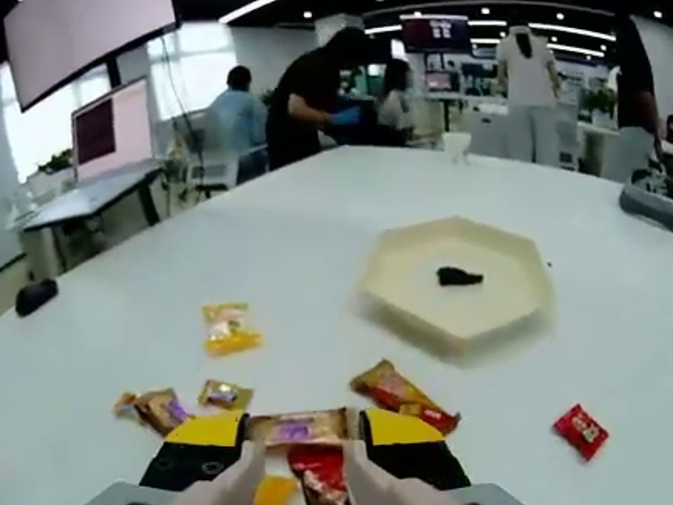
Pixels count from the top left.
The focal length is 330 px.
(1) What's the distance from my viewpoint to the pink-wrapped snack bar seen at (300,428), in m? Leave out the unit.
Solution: 0.194
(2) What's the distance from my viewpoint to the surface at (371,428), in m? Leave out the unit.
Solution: 0.089
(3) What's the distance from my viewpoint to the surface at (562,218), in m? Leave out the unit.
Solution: 0.474
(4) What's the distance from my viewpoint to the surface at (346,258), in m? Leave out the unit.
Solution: 0.424
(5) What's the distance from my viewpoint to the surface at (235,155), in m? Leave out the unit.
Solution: 1.910
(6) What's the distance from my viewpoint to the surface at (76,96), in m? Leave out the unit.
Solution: 2.929
